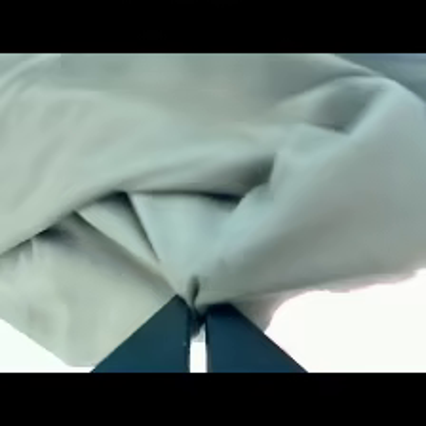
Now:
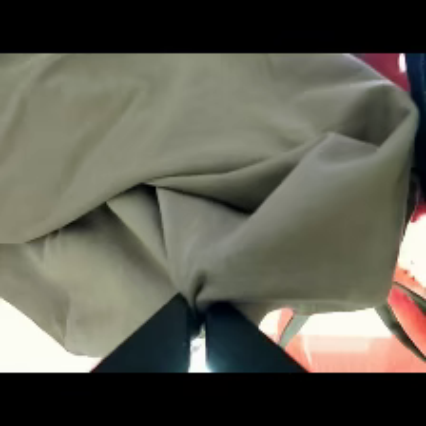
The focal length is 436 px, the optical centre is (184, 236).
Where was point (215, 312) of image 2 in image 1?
on the gripper
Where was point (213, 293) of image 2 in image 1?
moved
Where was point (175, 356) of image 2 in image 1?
on the gripper
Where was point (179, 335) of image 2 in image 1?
on the gripper
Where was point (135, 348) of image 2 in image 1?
on the gripper
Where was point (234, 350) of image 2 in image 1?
on the gripper
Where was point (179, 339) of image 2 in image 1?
on the gripper
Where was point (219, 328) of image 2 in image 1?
on the gripper
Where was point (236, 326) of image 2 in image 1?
on the gripper
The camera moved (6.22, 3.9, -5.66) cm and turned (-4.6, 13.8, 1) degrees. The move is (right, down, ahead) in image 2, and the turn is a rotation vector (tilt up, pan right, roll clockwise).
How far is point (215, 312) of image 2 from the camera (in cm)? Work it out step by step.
In image 1: it moves with the camera, so can't triangulate
Depth by eye ≈ 13.9 cm
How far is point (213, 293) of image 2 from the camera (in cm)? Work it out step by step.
In image 1: it moved, so can't triangulate
Depth by eye ≈ 14.0 cm
